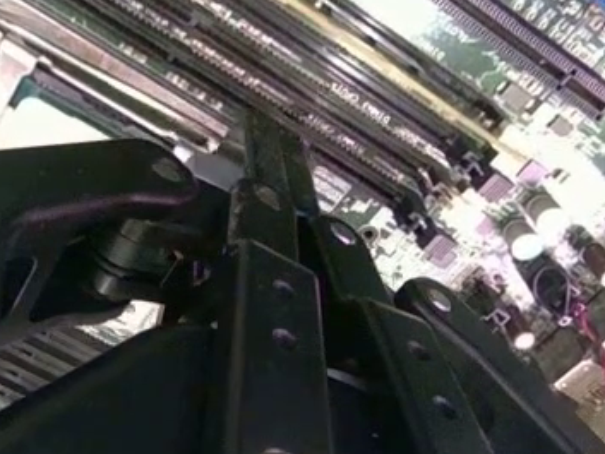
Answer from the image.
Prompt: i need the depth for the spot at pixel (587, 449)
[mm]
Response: ~100 mm

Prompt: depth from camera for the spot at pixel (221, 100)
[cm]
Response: ~16.9 cm

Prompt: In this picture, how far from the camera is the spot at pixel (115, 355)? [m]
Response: ~0.077 m

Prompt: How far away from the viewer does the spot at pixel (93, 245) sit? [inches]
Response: ~4.1 in

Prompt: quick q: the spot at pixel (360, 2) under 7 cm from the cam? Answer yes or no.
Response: no

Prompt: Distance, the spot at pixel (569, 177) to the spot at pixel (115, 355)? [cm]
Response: ~14.9 cm

